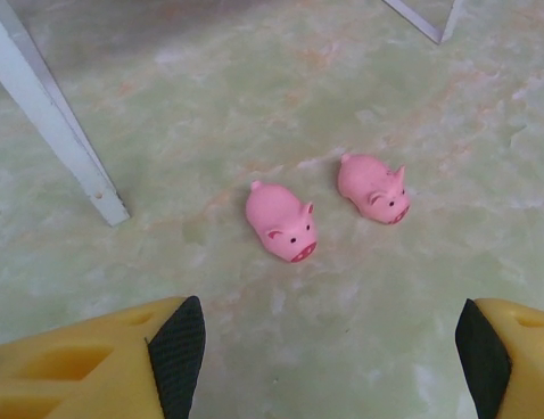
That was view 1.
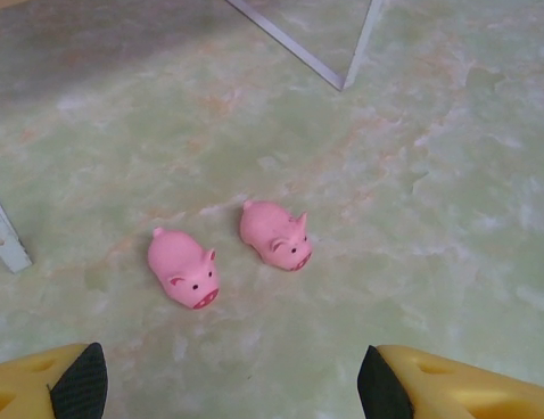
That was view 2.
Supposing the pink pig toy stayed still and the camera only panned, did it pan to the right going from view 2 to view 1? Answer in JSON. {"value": "no"}
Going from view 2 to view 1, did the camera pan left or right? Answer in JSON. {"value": "left"}
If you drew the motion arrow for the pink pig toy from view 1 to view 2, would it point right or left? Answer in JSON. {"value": "left"}
